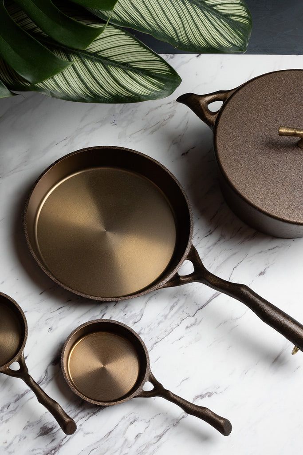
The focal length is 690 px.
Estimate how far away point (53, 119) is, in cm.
106.0
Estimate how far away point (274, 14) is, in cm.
117.1
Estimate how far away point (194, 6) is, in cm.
96.3
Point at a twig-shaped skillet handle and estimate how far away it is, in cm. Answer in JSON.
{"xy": [189, 407], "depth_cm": 90.4}
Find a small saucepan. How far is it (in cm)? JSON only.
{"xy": [118, 369], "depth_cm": 94.8}
